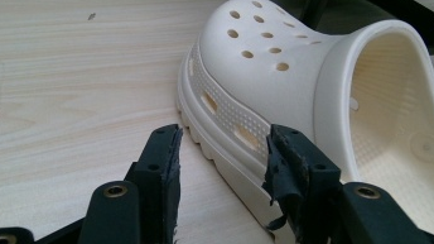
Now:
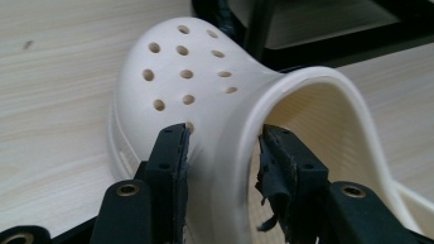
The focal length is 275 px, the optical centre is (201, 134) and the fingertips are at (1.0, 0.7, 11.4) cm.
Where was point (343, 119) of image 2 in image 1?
[407, 70]
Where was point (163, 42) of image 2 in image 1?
[241, 11]
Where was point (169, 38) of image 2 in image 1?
[246, 9]
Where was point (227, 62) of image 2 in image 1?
[299, 30]
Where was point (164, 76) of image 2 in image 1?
[247, 35]
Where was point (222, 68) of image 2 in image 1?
[296, 33]
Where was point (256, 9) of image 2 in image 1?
out of view
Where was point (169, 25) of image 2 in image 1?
[245, 0]
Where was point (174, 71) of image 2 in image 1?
[256, 32]
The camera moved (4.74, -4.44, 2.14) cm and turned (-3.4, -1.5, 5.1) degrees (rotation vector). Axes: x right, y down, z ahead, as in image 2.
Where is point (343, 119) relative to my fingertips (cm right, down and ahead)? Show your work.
In image 1: (407, 70)
Lens distortion: small
Corrected for the turn = (407, 70) rotated by (3.4, 1.5, -5.1) degrees = (415, 32)
Disparity in y = 32 - 119 = -87 px
Pixels from centre = 32 - 134 = -102 px
Depth = (focal length · move down - pixels from centre · move ahead) / disparity = (275 · (-4.44) - (-102) · 2.14) / (-87) = (-1221 - (-218.28)) / (-87) = -1002.72 / (-87) = 11.5 cm
Right of the camera = (x - centre x) · depth / focal length = (343 - 201) · 11.5 / 275 = 5.9 cm
Down from the camera = (y - centre y) · depth / focal length = (119 - 134) · 11.5 / 275 = -0.6 cm
Offset = (right, down, depth) - fingertips = (5.9, -0.6, 11.5) - (1.0, 0.7, 11.4) = (4.9, -1.3, 0.1) cm
Would closing now pinch that exact spot? no
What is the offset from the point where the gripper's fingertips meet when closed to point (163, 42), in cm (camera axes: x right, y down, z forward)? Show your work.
In image 1: (241, 11)
Lens distortion: small
Corrected for the turn = (241, 11) rotated by (3.4, 1.5, -5.1) degrees = (237, -13)
Disparity in x = 237 - 163 = 74 px
Pixels from centre = 237 - 201 = 36 px
Depth = (focal length · move right - pixels from centre · move ahead) / disparity = (275 · 4.74 - 36 · 2.14) / 74 = (1303.5 - 77.04) / 74 = 1226.46 / 74 = 16.6 cm
Right of the camera = (x - centre x) · depth / focal length = (163 - 201) · 16.6 / 275 = -2.3 cm
Down from the camera = (y - centre y) · depth / focal length = (42 - 134) · 16.6 / 275 = -5.6 cm
Offset = (right, down, depth) - fingertips = (-2.3, -5.6, 16.6) - (1.0, 0.7, 11.4) = (-3.3, -6.3, 5.2) cm
Would closing now pinch that exact spot? no
